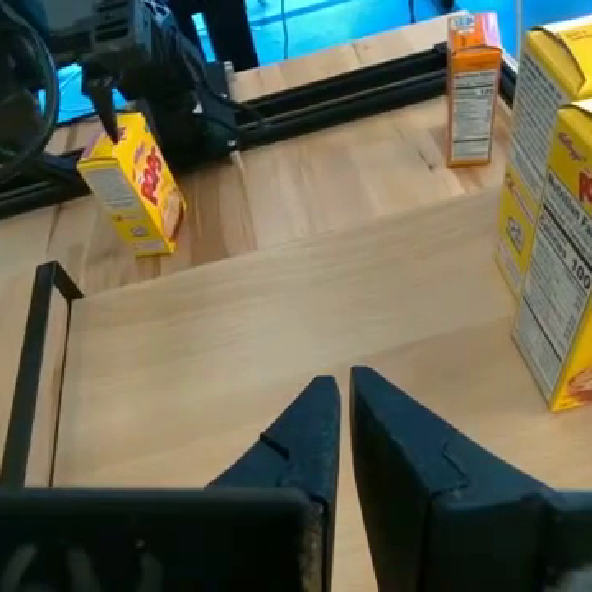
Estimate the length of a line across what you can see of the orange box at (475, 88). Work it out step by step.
True span: about 4.2 cm
Edge pixels: (449, 88), (497, 88)
Span in pixels = 497 - 449 = 48 px
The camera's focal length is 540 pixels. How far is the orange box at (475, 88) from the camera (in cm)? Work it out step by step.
Distance from the camera = focal length * true span / span in pixels = 540 * 4.2 / 48 = 47.2 cm
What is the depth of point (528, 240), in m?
0.232
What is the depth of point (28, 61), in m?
0.306
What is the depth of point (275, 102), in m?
0.661
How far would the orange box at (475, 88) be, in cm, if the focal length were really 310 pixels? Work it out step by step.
Distance from the camera = focal length * true span / span in pixels = 310 * 4.2 / 48 = 27.1 cm
